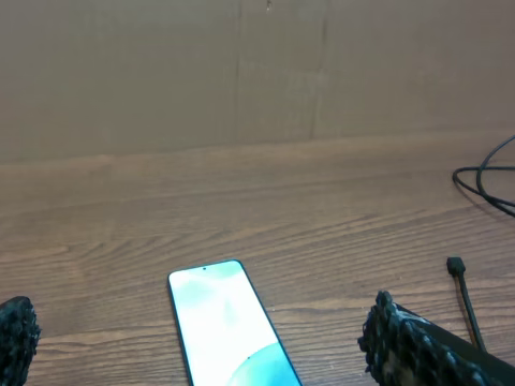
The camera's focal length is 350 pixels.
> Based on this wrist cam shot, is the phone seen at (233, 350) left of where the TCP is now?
no
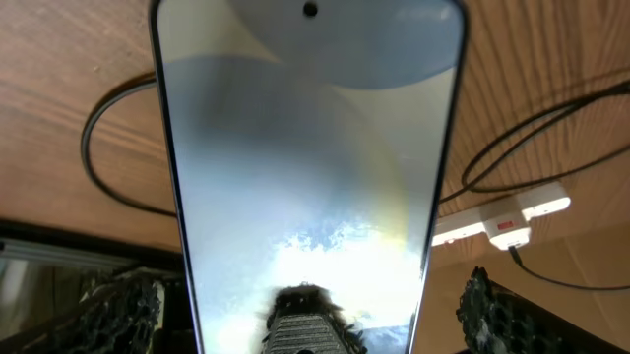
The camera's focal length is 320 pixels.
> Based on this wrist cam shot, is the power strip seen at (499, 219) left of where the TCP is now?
no
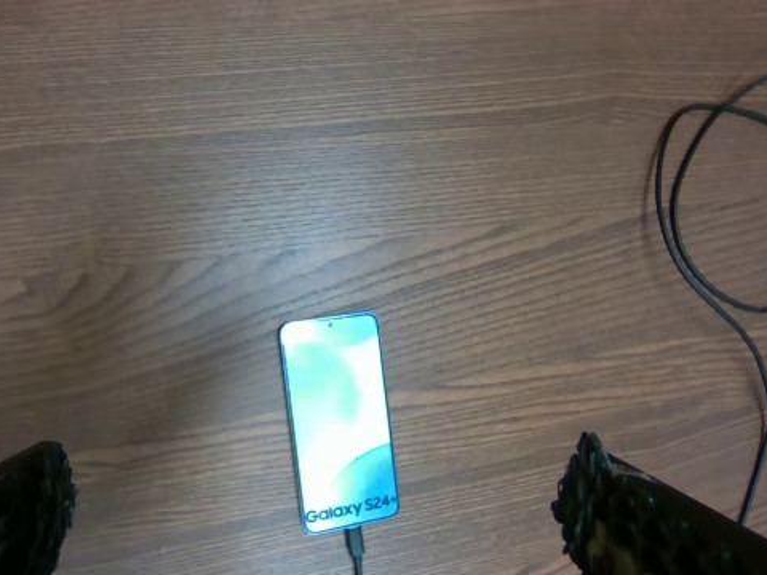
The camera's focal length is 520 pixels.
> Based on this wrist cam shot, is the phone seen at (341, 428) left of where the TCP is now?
no
